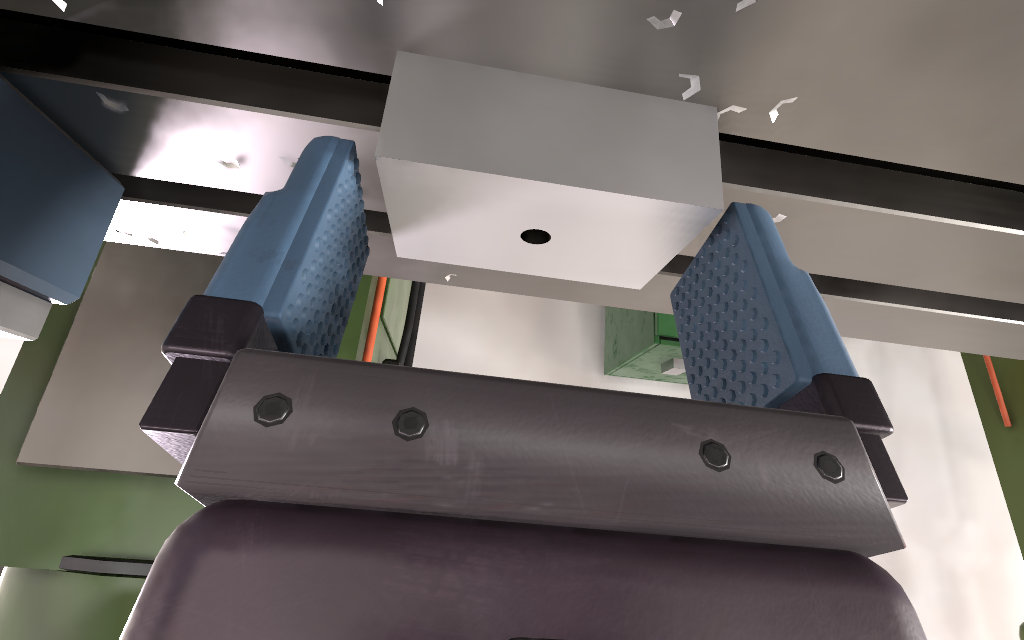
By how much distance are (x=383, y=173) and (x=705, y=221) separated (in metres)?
0.077

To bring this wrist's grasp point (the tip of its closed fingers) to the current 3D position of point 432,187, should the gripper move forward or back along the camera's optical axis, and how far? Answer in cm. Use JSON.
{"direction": "back", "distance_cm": 1.8}

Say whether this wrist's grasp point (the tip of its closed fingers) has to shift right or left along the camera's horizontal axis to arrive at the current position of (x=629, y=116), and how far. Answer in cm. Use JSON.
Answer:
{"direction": "right", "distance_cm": 2.2}

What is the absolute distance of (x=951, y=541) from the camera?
5.410ft

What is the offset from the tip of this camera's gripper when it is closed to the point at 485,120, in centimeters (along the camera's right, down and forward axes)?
(-1.3, -2.1, -2.1)

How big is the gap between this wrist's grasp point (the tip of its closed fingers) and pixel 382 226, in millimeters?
96

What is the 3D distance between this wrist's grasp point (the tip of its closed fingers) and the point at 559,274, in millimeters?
26

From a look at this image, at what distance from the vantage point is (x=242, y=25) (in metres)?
0.108

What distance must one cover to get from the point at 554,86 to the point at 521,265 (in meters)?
0.052

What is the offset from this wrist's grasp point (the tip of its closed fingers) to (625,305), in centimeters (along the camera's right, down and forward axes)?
(5.4, 1.7, 12.3)

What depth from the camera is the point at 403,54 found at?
0.111 meters

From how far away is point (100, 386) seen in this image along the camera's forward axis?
52.8 centimetres

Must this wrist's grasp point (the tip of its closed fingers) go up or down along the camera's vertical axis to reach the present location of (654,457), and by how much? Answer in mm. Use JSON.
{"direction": "down", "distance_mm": 44}

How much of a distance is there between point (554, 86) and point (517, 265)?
2.06 inches

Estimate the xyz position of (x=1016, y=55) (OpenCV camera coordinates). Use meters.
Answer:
(0.106, -0.056, 0.099)

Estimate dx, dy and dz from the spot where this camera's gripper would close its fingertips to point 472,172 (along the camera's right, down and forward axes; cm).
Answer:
(-1.5, -0.8, -2.5)

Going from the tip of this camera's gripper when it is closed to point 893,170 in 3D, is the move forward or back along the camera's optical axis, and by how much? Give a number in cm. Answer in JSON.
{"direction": "forward", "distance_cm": 3.1}

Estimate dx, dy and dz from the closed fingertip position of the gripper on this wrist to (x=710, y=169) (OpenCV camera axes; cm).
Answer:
(4.1, -1.1, -1.6)

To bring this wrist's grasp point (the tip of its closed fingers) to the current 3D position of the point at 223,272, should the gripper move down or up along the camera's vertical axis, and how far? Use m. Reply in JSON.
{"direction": "down", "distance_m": 0.017}

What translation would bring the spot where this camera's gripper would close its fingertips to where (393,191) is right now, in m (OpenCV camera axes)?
(-0.035, -0.006, -0.015)
